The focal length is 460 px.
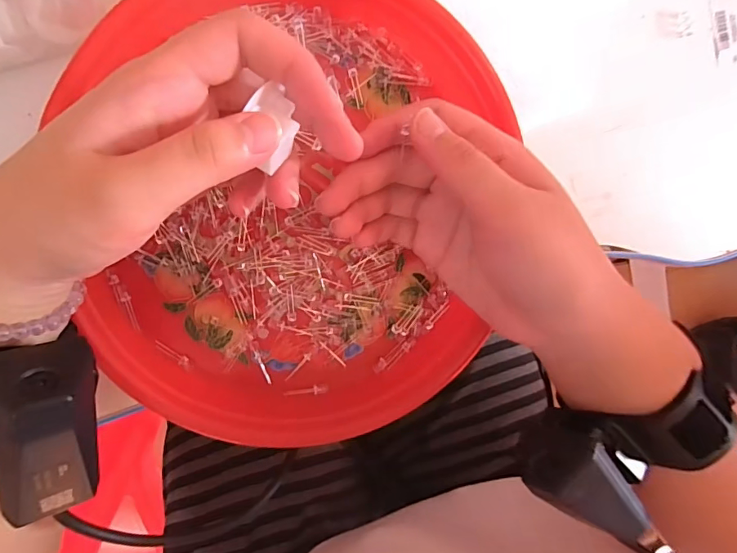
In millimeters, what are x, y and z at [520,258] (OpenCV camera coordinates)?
(57, -7, 185)

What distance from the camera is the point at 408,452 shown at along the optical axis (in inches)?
15.32

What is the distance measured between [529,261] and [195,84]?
137mm

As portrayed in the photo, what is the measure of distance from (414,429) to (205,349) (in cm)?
21.5

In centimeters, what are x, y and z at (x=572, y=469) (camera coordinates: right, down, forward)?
(8.5, 8.1, 21.2)

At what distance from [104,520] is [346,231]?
62.4 centimetres

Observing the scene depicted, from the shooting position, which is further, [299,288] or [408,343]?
[408,343]

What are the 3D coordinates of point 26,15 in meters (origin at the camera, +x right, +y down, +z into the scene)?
(-0.156, -0.119, 0.183)

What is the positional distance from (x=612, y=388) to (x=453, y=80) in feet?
0.538

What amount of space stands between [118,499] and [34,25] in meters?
0.646

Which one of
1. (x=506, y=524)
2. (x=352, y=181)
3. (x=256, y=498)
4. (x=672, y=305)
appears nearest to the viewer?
(x=352, y=181)

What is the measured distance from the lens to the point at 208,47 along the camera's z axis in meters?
0.134

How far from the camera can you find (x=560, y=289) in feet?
0.607

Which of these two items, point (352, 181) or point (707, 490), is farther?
point (707, 490)

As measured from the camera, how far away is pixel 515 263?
186mm

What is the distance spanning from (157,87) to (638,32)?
0.306m

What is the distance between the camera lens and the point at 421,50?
24.1cm

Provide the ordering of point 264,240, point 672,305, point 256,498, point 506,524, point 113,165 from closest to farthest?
point 113,165 → point 264,240 → point 506,524 → point 256,498 → point 672,305

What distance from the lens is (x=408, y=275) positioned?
0.871 ft

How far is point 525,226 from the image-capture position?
17.9cm

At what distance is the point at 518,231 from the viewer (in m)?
0.181

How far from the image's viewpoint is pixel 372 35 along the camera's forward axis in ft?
0.783

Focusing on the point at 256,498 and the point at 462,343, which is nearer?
the point at 462,343
